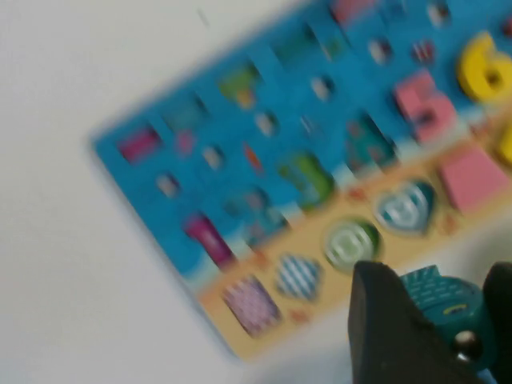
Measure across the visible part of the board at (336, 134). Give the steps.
Real size: about 16.6 cm
Endpoints: (273, 25), (409, 260)
Size in pixels = sqrt((409 - 273)^2 + (260 - 25)^2) = 272 px
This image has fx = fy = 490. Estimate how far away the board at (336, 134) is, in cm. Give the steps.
Depth = focal length * real size / size in pixels = 490 * 16.6 / 272 = 29.9 cm
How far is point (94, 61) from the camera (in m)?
0.311
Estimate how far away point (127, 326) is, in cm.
31.0
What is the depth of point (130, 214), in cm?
30.9
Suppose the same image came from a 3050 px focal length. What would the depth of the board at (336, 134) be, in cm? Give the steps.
Depth = focal length * real size / size in pixels = 3050 * 16.6 / 272 = 186.1 cm
